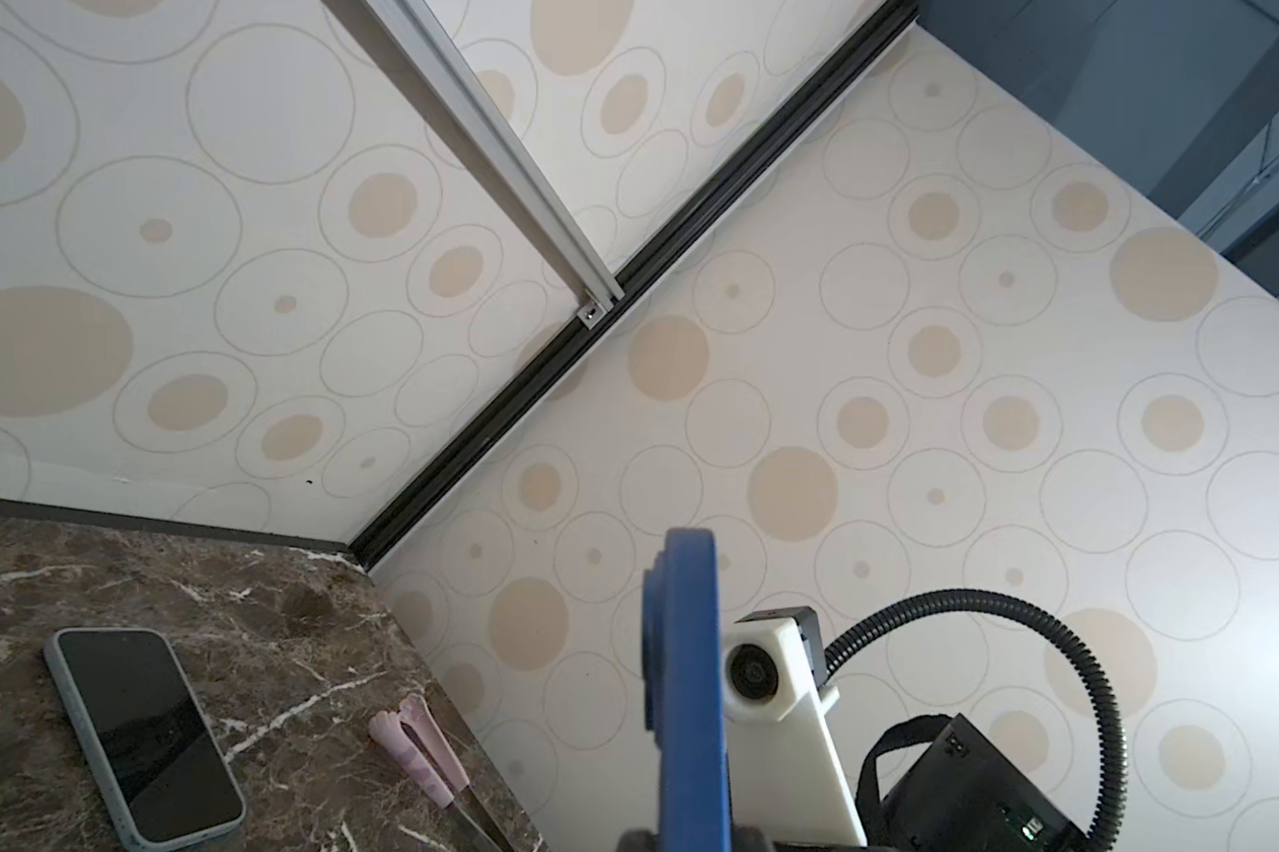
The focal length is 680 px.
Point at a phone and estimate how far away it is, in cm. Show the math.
Location: (171, 794)
Edges: (102, 628), (192, 844)
Span in pixels = sqrt((192 - 102)^2 + (844 - 628)^2) = 234 px
Actual span: about 15.1 cm
Depth = focal length * actual span / span in pixels = 680 * 15.1 / 234 = 43.9 cm
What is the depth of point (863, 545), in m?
0.754
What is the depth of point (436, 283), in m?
0.649
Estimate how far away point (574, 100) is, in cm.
60.2
